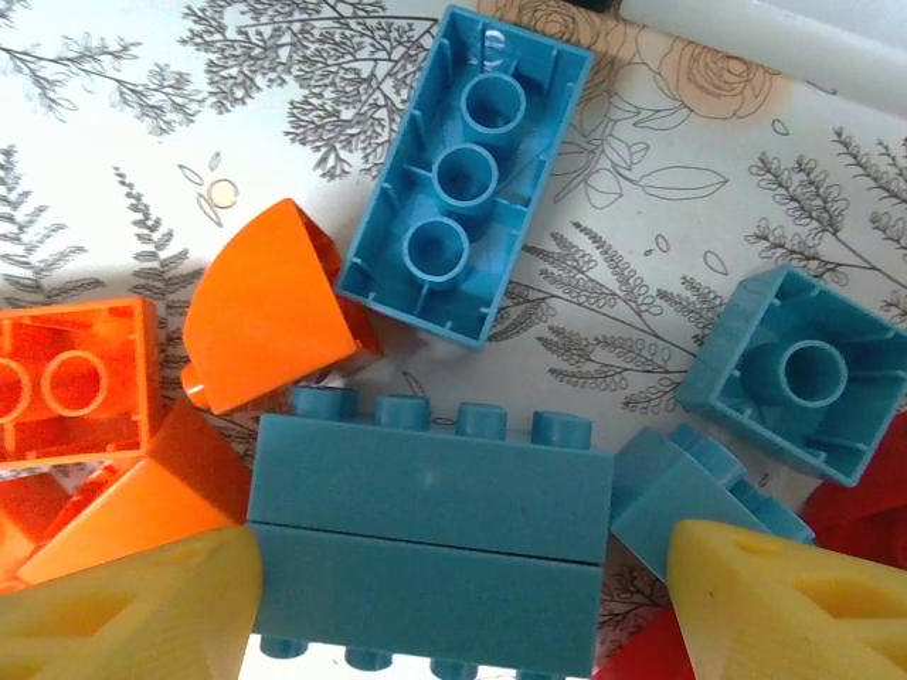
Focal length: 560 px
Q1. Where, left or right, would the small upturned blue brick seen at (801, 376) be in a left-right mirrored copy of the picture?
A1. left

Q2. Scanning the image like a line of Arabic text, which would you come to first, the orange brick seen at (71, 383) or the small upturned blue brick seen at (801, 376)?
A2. the small upturned blue brick

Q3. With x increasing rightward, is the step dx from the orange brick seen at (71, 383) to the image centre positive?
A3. yes

